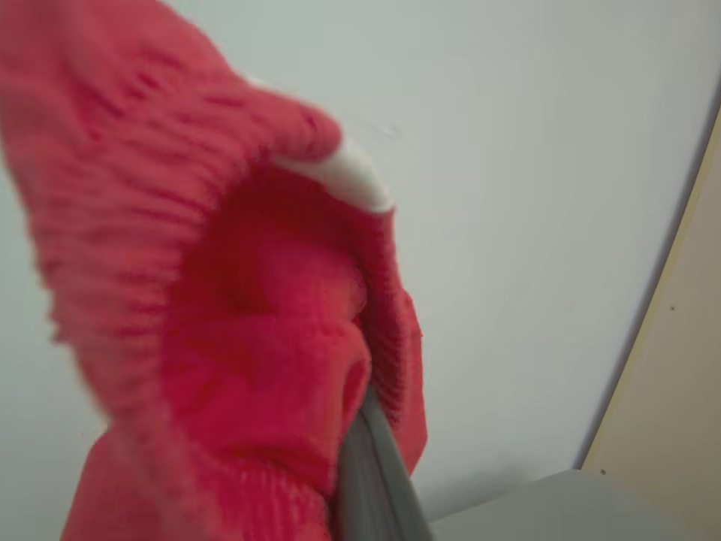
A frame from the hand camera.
Question: Say the depth of the surface at <86, 437>. (Unit: cm) Leave out the unit.
Answer: 29.0

Question: How far does the surface at <413, 197> lie from the point of view of this shot? (Unit: cm) Leave out the unit.
Answer: 40.6

Question: Which of the surface at <367, 51> and the surface at <539, 234> is the camera farther from?
Answer: surface at <539, 234>

Question: So is the surface at <662, 46> further from the camera than 36 cm, would you say?
Answer: Yes

Question: Report the depth difference of the surface at <596, 176> with respect to the surface at <413, 69>. (Unit: cm) Leave out the unit.
Answer: 16.2

